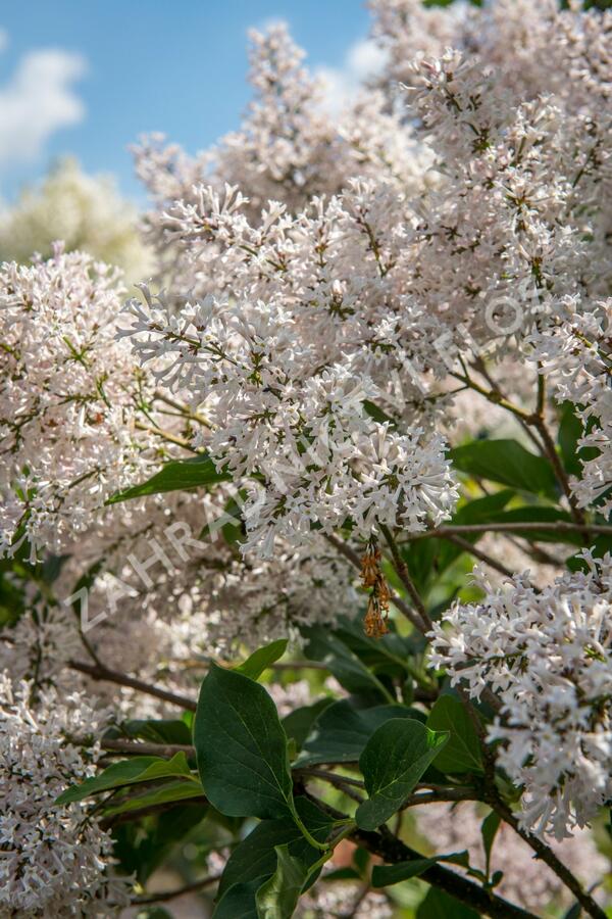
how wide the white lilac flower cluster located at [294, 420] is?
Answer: About 3.7 inches.
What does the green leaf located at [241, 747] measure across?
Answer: About 1.5 inches.
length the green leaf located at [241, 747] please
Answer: About 2.6 inches.
